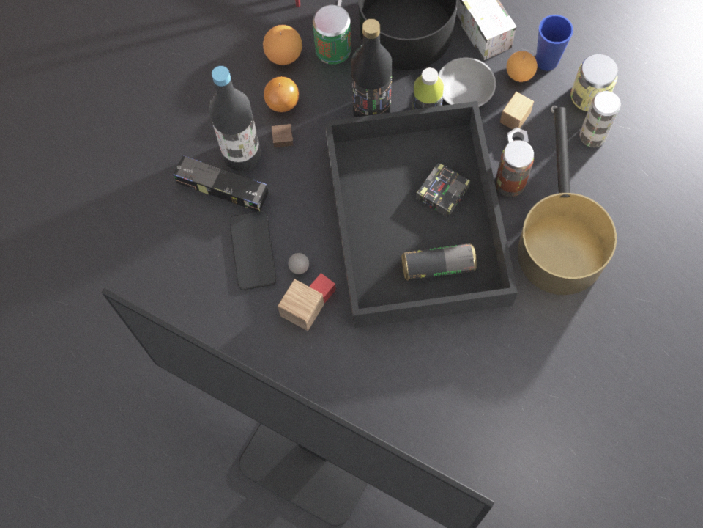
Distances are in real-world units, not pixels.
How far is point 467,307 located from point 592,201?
0.302 metres

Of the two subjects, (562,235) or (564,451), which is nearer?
(564,451)

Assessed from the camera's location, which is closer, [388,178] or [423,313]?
[423,313]

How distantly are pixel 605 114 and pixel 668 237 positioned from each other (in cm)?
27.1

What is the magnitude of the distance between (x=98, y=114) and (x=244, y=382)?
862 millimetres

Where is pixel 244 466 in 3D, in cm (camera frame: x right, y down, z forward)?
(-18.9, 35.7, 180.3)

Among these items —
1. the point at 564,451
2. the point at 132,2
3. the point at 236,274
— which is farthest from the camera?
the point at 132,2

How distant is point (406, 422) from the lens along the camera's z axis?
1835 mm

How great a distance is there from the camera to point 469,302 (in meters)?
1.854

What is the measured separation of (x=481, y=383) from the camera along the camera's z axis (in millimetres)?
1858

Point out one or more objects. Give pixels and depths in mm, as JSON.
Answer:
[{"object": "box", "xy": [221, 183], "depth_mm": 1971}, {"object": "can", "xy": [439, 262], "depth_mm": 1887}]

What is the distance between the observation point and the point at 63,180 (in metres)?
2.025

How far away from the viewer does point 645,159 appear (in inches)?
79.26

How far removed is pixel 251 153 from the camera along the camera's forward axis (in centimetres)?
197.7

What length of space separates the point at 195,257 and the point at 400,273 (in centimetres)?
39.6

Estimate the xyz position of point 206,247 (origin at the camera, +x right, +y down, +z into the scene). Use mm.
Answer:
(-279, -32, 1967)

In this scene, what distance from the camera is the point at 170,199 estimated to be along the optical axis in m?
2.006

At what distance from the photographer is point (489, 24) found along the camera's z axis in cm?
204.3
